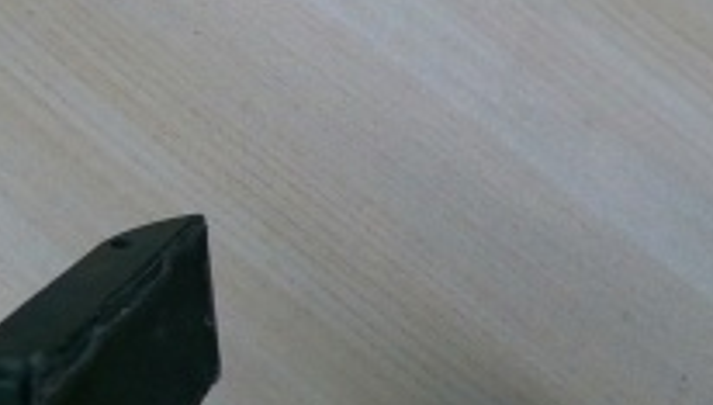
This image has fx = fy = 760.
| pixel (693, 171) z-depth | 0.154 metres |
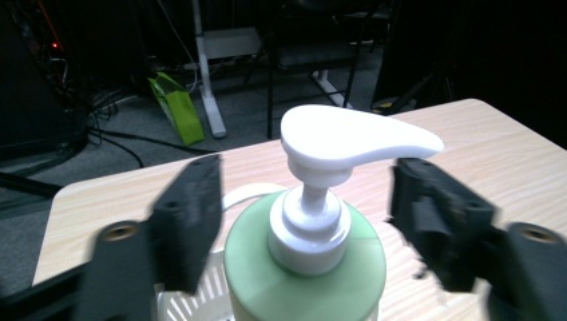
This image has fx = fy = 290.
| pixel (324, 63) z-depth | 1.273 metres |
